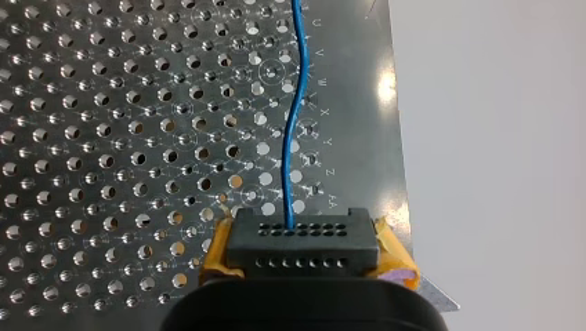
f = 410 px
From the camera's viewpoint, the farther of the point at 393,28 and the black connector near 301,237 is the point at 393,28.
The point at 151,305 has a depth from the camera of 26.4 cm.
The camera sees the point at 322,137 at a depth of 27.5 cm.
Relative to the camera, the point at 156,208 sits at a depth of 26.7 cm.
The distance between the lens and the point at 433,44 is 28.7 cm.
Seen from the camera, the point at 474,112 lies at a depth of 28.8 cm.
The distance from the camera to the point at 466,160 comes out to 28.8 cm.
